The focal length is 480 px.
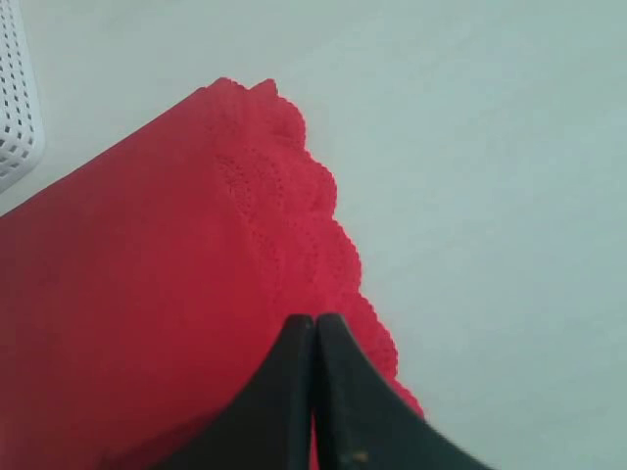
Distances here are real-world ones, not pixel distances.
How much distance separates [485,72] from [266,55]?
106 mm

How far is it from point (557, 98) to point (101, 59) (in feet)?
0.809

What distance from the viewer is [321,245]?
0.194m

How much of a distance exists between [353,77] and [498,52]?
0.201ft

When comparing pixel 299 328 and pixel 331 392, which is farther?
pixel 299 328

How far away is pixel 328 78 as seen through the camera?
0.225 m

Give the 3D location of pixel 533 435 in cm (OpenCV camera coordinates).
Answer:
(7.0, 6.9, 15.4)

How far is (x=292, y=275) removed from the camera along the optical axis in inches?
7.48

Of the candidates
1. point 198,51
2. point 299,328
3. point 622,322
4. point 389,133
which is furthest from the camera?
point 198,51

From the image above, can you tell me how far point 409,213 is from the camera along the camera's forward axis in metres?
0.191

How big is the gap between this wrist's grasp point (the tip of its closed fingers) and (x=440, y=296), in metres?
0.073

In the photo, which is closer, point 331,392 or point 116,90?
point 331,392

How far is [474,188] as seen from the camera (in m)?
0.185

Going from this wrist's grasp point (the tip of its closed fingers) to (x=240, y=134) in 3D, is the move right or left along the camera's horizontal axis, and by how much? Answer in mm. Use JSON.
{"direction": "left", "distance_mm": 33}

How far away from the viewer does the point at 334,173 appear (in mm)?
208

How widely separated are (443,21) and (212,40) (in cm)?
12.1

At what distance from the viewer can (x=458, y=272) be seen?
0.177 metres

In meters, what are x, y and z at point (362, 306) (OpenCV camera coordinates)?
(0.019, 0.034, 0.183)

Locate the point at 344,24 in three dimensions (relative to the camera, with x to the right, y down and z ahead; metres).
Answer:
(0.016, -0.091, 0.231)

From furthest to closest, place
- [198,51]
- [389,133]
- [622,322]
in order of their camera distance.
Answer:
[198,51], [389,133], [622,322]

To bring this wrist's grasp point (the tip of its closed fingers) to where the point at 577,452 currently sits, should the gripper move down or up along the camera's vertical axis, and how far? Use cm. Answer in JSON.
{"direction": "down", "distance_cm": 3.9}

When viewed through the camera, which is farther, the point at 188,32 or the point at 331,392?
the point at 188,32

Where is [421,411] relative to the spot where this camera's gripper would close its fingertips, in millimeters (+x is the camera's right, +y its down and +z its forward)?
(36, 34, 47)

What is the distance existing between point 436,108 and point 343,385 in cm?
14.6

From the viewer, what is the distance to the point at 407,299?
181 mm

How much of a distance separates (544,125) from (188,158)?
0.488 feet

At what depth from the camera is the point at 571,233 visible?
16.8cm
